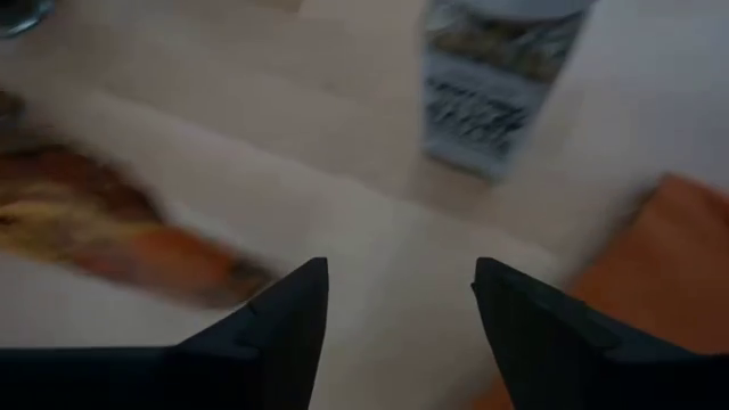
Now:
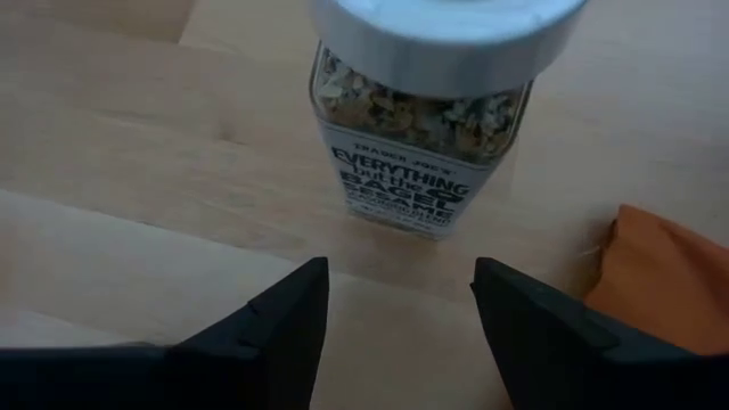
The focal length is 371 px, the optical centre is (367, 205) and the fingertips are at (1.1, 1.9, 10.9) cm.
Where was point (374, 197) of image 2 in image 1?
[450, 130]
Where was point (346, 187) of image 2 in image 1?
[429, 121]
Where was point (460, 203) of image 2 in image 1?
[519, 131]
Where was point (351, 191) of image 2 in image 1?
[432, 126]
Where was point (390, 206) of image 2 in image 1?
[462, 139]
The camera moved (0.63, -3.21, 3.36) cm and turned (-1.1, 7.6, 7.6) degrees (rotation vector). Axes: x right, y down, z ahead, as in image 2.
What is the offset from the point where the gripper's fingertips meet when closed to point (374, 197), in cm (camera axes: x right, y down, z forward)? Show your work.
Same point in image 1: (450, 130)
Lens distortion: small
Without the rotation = (450, 130) rotated by (1.1, -7.6, -7.6) degrees = (389, 117)
Disparity in y = 117 - 197 = -80 px
Pixels from centre = 117 - 205 = -88 px
Depth = (focal length * move down - pixels from centre * move ahead) / disparity = (371 * (-3.21) - (-88) * 3.36) / (-80) = (-1190.91 - (-295.68)) / (-80) = -895.23 / (-80) = 11.2 cm
Right of the camera = (x - centre x) * depth / focal length = (374 - 367) * 11.2 / 371 = 0.2 cm
Down from the camera = (y - centre y) * depth / focal length = (197 - 205) * 11.2 / 371 = -0.2 cm
From the fingertips = (right, down, depth) - fingertips = (0.2, -0.2, 11.2) - (1.1, 1.9, 10.9) = (-0.9, -2.1, 0.3) cm
If I closed now, would that point be between the fingertips? no
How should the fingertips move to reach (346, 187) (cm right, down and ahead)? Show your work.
Same point in image 1: (429, 121)
Lens distortion: small
Without the rotation = (429, 121) rotated by (1.1, -7.6, -7.6) degrees = (368, 110)
Disparity in y = 110 - 187 = -77 px
Pixels from centre = 110 - 205 = -95 px
Depth = (focal length * move down - pixels from centre * move ahead) / disparity = (371 * (-3.21) - (-95) * 3.36) / (-77) = (-1190.91 - (-319.2)) / (-77) = -871.71 / (-77) = 11.3 cm
Right of the camera = (x - centre x) * depth / focal length = (346 - 367) * 11.3 / 371 = -0.6 cm
Down from the camera = (y - centre y) * depth / focal length = (187 - 205) * 11.3 / 371 = -0.5 cm
From the fingertips = (right, down, depth) - fingertips = (-0.6, -0.5, 11.3) - (1.1, 1.9, 10.9) = (-1.7, -2.4, 0.4) cm
If I closed now, would that point be between the fingertips? no
